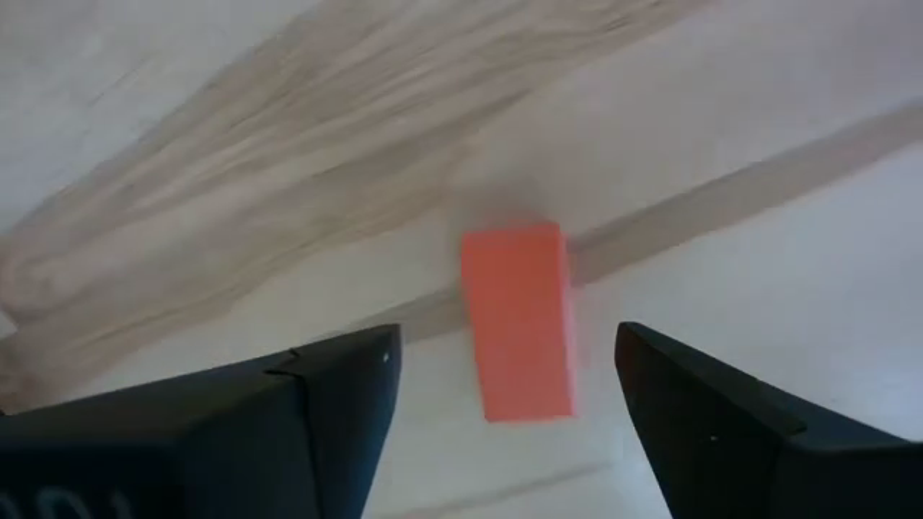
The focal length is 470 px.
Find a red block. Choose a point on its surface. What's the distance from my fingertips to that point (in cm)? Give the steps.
Where the fingertips would meet: at (509, 346), depth ≈ 11.0 cm
Red block: at (518, 320), depth ≈ 14.0 cm
Ahead = object depth - fingertip depth = 14.0 - 11.0 = 3.0 cm
Right of the fingertips ≈ 0.5 cm
Down from the fingertips ≈ -0.2 cm
Straight-line distance = √(ahead² + right² + down²) = √(3.0² + 0.5² + (-0.2)²) = 3.0 cm
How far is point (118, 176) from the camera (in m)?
0.148
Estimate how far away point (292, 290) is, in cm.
15.7
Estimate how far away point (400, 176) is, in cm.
14.2
